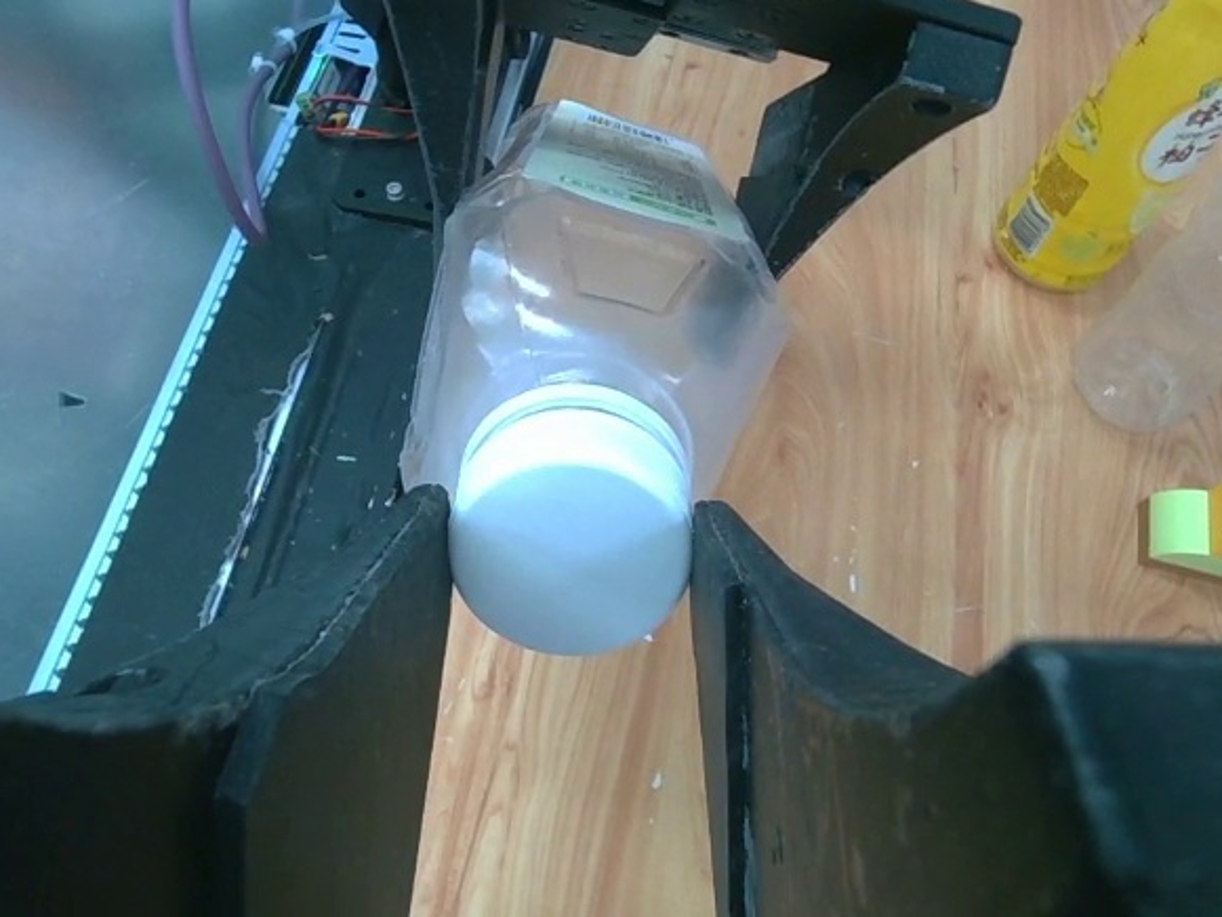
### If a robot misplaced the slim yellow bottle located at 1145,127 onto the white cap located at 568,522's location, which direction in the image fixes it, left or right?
Right

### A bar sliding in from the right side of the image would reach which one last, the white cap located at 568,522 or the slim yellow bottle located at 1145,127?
The white cap

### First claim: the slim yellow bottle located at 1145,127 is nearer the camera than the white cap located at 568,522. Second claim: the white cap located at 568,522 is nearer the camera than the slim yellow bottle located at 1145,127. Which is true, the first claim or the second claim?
The second claim

